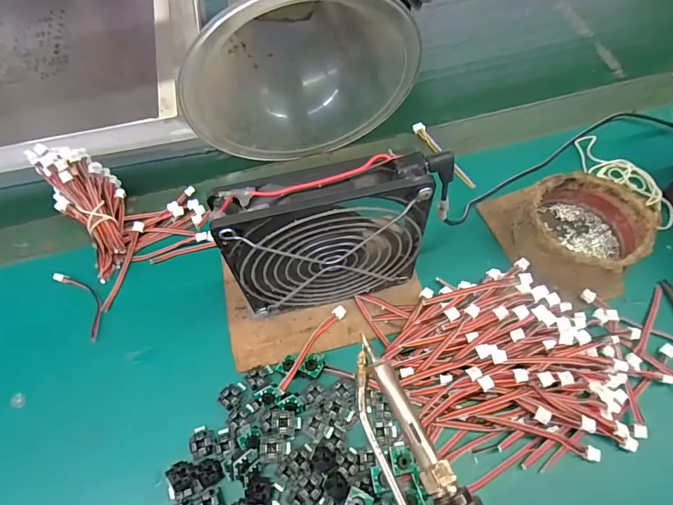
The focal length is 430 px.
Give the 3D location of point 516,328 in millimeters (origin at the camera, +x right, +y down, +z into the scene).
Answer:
(117, 49, 276)

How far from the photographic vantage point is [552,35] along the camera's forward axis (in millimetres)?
471

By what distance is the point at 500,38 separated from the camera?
18.83 inches

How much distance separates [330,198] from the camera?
218mm

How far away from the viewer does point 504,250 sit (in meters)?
0.337

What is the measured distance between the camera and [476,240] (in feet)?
1.140

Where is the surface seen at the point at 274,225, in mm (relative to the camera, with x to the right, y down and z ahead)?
(-32, -14, 221)

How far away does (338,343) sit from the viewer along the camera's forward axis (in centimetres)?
30.2

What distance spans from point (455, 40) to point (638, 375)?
1.268ft

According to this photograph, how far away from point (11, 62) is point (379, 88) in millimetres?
432

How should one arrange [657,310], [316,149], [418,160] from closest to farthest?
[418,160] → [657,310] → [316,149]

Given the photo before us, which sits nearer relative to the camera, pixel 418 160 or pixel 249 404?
pixel 418 160

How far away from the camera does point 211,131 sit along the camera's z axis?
0.332 m

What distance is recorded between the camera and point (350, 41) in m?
0.343

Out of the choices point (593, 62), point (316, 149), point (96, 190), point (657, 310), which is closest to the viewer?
point (657, 310)

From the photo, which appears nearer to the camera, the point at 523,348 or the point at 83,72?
the point at 523,348

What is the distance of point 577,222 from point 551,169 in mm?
63

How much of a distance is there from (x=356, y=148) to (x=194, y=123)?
0.149 meters

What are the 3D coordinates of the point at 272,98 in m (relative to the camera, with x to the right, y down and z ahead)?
(-0.052, -0.125, 0.348)

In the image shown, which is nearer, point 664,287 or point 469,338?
point 469,338

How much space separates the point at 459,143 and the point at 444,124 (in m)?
0.028

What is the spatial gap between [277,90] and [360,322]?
19.7 centimetres

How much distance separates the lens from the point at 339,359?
291mm
